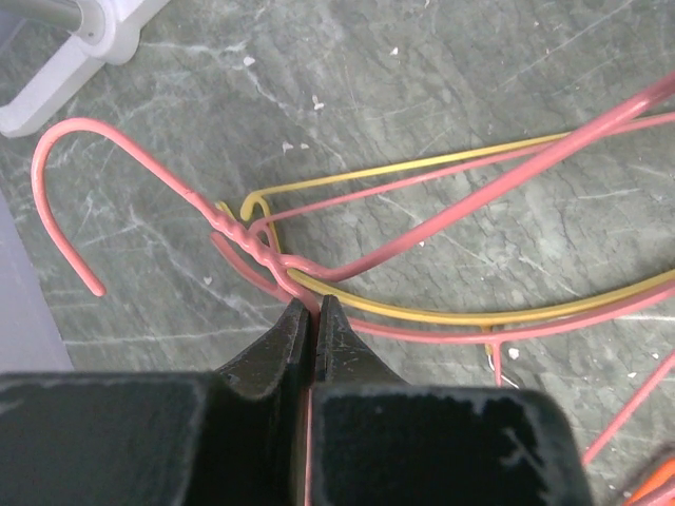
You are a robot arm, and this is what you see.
The camera is separated from the spot at pixel <238, 43> by 0.336 metres.
The spot at pixel <427, 85> has a depth from the camera of 0.279 metres.
The spot at pixel <238, 43> and the spot at pixel <102, 58> are 0.140 metres apart.
